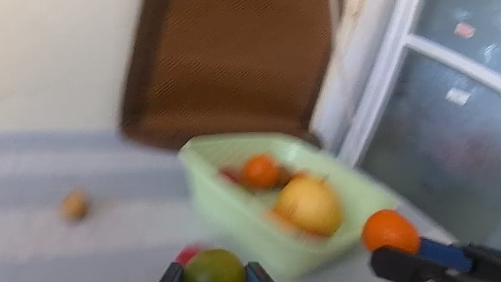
(1) Which has the lower depth value, the large yellow fruit at column 309, row 203 or the green fruit at column 214, row 278?
Solution: green fruit
(2) How wide does the large yellow fruit at column 309, row 203 measure (cm)?
Solution: 6.2
(3) Please give distance of the pale green basket at column 240, row 214 from the green fruit at column 214, row 278. In cm, please.
Solution: 12.9
(4) Quick one: depth of the pale green basket at column 240, row 214 (cm)?
Solution: 26.8
